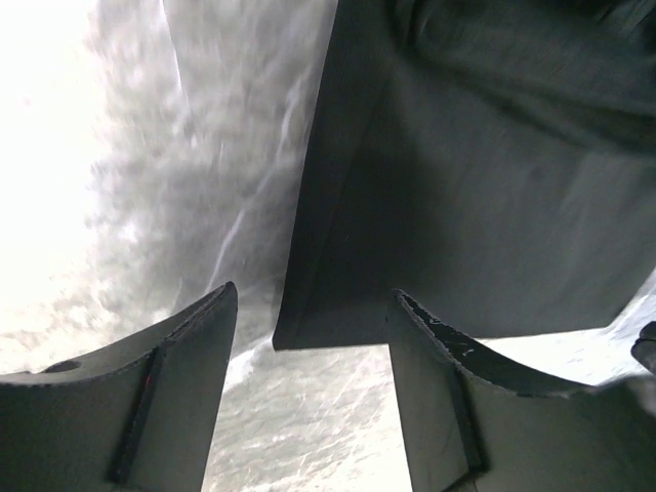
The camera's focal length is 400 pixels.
What direction, left or right, puts the gripper in line with the black fabric at pixel (479, 174)?
Right.
Would a 0.033 metres advance of the TCP along its approach vector fall short of the black fabric at pixel (479, 174)?
Yep.
